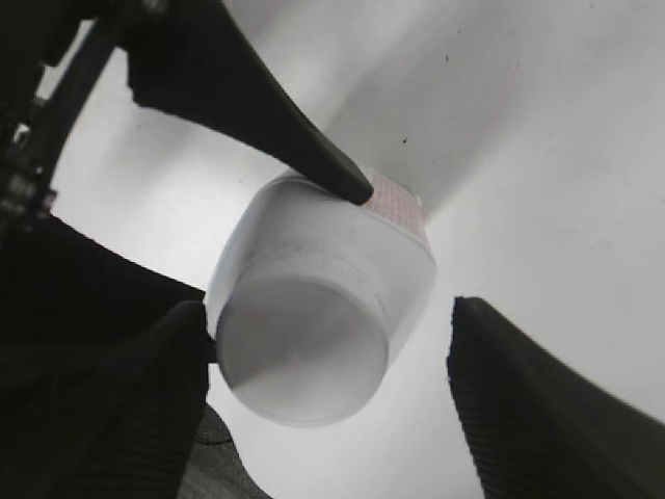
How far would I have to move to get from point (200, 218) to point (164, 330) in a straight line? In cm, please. 14.3
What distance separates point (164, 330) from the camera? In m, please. 0.100
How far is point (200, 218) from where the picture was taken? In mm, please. 238
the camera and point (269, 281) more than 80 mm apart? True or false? True.
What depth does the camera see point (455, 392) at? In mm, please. 117
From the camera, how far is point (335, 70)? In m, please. 0.212
